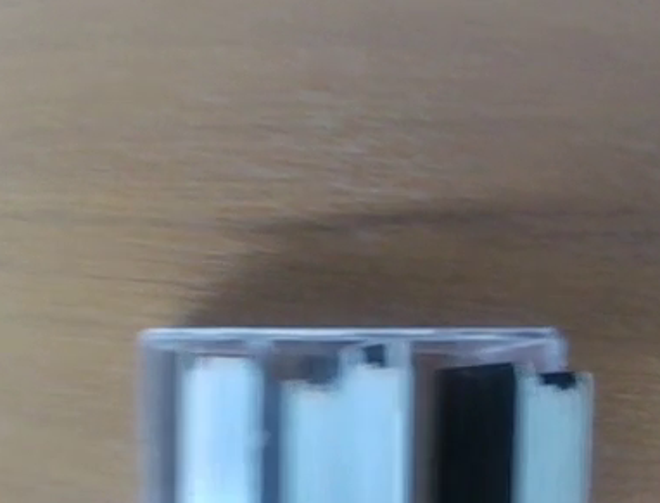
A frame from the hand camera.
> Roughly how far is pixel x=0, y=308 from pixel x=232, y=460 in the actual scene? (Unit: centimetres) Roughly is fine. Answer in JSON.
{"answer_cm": 14}
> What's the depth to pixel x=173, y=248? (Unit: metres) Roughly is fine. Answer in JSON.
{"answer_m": 0.23}
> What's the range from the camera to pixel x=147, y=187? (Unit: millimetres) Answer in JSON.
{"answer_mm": 238}
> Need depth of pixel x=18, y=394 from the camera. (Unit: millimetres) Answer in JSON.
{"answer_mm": 236}
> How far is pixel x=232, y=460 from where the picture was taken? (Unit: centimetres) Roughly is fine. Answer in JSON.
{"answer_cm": 15}
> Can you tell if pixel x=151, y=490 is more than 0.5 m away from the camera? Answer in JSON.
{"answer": false}
